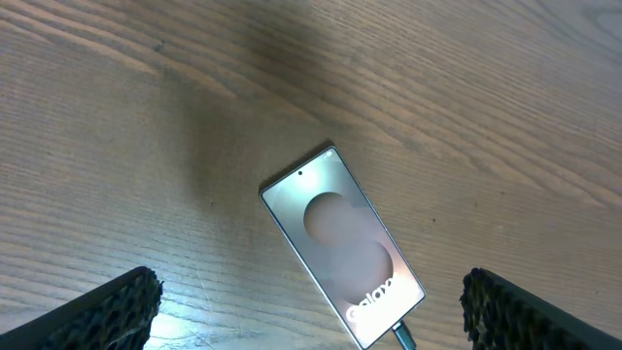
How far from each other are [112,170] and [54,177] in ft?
0.119

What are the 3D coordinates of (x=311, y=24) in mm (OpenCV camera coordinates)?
(-2, -139, 291)

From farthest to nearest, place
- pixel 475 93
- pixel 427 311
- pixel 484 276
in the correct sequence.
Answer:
pixel 475 93
pixel 427 311
pixel 484 276

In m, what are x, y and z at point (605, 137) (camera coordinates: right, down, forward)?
(0.368, -0.048, 0.393)

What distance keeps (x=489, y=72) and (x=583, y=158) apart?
164mm

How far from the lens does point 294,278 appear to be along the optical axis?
262 mm

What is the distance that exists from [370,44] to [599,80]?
12.79 inches

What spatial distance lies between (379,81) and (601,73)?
32.5 centimetres

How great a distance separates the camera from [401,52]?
317mm

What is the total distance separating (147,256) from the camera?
232mm

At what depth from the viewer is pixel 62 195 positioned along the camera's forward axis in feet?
0.724

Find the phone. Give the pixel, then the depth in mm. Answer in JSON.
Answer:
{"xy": [342, 246], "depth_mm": 267}

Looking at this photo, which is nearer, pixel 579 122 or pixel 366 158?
pixel 366 158

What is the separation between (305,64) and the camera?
11.22 inches

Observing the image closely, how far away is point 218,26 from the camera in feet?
0.870

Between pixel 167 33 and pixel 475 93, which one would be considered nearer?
pixel 167 33

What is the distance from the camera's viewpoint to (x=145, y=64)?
0.805ft

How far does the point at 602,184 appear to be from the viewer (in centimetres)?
38.2
